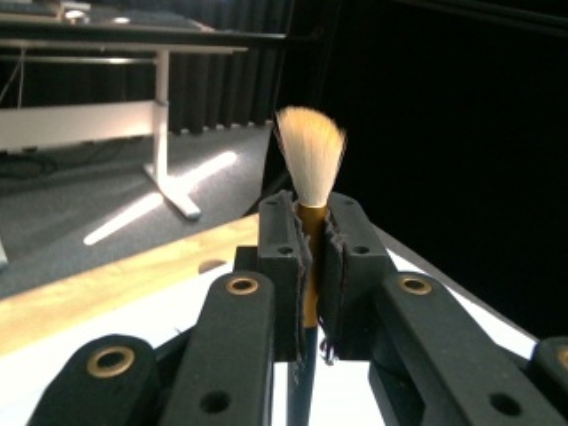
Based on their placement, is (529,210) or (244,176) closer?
(529,210)

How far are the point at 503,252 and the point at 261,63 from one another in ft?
6.138

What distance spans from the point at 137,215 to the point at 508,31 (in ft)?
4.662

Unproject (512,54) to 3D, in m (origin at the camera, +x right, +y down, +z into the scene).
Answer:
(0.579, -0.404, 0.995)

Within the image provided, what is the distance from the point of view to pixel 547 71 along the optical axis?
0.946 metres

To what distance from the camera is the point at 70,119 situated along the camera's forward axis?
4.850 ft

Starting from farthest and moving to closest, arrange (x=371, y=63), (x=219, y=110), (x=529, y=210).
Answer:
(x=219, y=110) → (x=371, y=63) → (x=529, y=210)

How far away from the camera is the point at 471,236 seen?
3.814ft

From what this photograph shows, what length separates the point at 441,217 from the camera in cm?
122.3

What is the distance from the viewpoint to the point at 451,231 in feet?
3.952

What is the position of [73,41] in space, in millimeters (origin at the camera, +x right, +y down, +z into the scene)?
(-485, -395, 864)

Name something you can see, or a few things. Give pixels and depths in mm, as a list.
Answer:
- brush [309,169]: 92 mm

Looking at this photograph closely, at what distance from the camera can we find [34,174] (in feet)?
5.617

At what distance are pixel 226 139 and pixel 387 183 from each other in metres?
1.350

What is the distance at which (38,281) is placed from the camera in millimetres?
1221

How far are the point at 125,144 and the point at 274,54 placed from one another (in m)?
1.094

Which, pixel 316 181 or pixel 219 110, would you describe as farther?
pixel 219 110

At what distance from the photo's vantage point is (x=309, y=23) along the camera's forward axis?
1.339 meters
